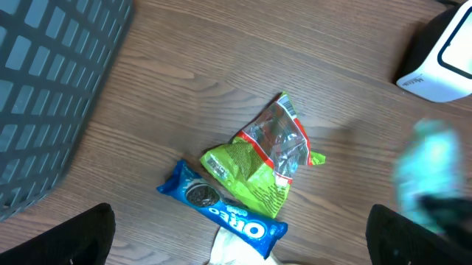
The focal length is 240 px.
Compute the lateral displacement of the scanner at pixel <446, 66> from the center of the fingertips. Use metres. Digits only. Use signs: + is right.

+0.293

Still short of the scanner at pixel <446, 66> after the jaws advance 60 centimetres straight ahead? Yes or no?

No

